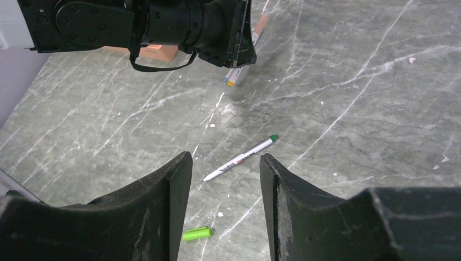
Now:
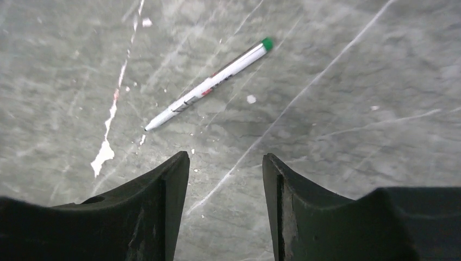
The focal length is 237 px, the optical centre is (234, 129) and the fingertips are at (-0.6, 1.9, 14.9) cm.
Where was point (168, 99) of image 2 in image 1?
[218, 164]
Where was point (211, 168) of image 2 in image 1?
[238, 207]
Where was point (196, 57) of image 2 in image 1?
[236, 143]
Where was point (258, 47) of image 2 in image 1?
[268, 139]
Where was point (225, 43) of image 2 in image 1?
[252, 137]
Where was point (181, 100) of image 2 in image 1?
[225, 165]
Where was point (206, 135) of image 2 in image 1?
[237, 186]
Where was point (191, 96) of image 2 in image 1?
[231, 162]
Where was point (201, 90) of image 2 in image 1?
[236, 160]
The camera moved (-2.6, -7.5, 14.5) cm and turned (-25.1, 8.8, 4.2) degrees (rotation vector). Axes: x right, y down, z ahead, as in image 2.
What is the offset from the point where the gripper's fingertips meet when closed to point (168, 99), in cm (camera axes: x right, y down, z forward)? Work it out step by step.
In image 1: (218, 164)
Lens distortion: small
Without the rotation = (218, 164) rotated by (25.1, -8.8, -4.2) degrees = (178, 60)
Shift in y = 60 - 99 = -39 px
Pixels from centre = 60 - 129 = -69 px
Depth = (focal length × move down - pixels from centre × move ahead) / shift = (237 × (-7.5) - (-69) × 14.5) / (-39) = (-1777.5 - (-1000.5)) / (-39) = -777 / (-39) = 19.9 cm
Right of the camera = (x - centre x) × depth / focal length = (168 - 234) × 19.9 / 237 = -5.5 cm
Down from the camera = (y - centre y) × depth / focal length = (99 - 129) × 19.9 / 237 = -2.5 cm
Offset = (right, down, depth) - fingertips = (-5.5, -2.5, 19.9) - (-0.6, 1.9, 14.9) = (-4.9, -4.4, 5.0) cm
Would the fingertips close on that exact spot? no
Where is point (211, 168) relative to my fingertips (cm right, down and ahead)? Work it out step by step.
In image 1: (238, 207)
Lens distortion: small
Without the rotation = (238, 207) rotated by (25.1, -8.8, -4.2) degrees = (203, 101)
Shift in y = 101 - 168 = -67 px
Pixels from centre = 101 - 129 = -28 px
Depth = (focal length × move down - pixels from centre × move ahead) / shift = (237 × (-7.5) - (-28) × 14.5) / (-67) = (-1777.5 - (-406)) / (-67) = -1371.5 / (-67) = 20.5 cm
Right of the camera = (x - centre x) × depth / focal length = (211 - 234) × 20.5 / 237 = -2.0 cm
Down from the camera = (y - centre y) × depth / focal length = (168 - 129) × 20.5 / 237 = 3.4 cm
Offset = (right, down, depth) - fingertips = (-2.0, 3.4, 20.5) - (-0.6, 1.9, 14.9) = (-1.4, 1.5, 5.6) cm
Would the fingertips close on that exact spot? no
